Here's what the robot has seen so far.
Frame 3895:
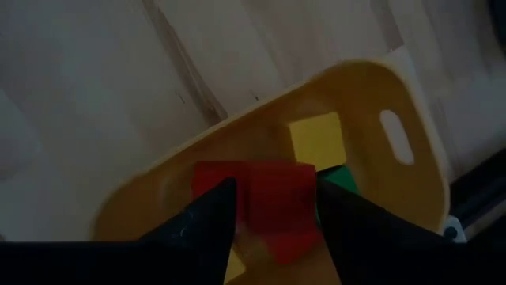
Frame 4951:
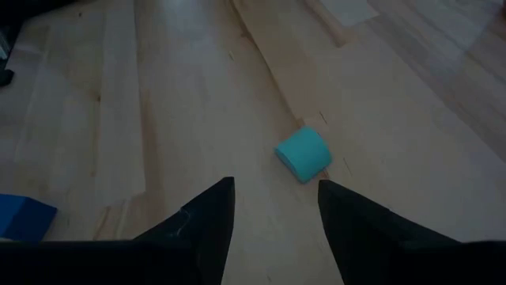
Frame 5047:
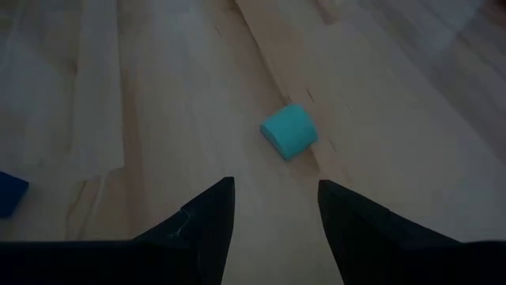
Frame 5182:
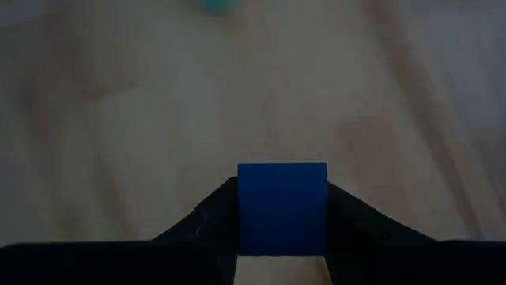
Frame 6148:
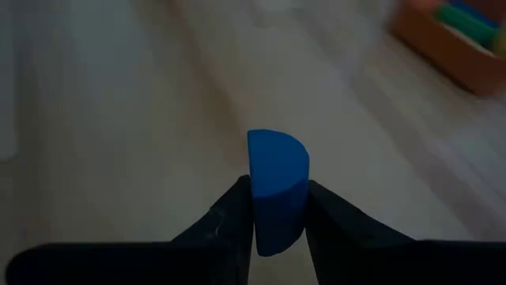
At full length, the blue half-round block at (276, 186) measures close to 43 mm.
